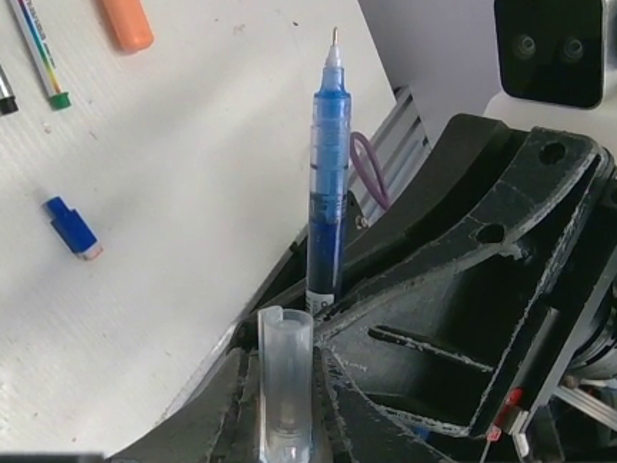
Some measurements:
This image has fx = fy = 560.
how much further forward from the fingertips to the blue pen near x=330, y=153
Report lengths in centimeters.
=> To be level with the blue pen near x=330, y=153, the gripper must still advance 3.1 cm.
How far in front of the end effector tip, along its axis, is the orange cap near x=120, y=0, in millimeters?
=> Depth-wise, along the approach, the orange cap near x=120, y=0 lies in front of the fingers by 273 mm.
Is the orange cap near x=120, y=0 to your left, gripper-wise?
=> yes
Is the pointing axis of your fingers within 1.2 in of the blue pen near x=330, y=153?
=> no
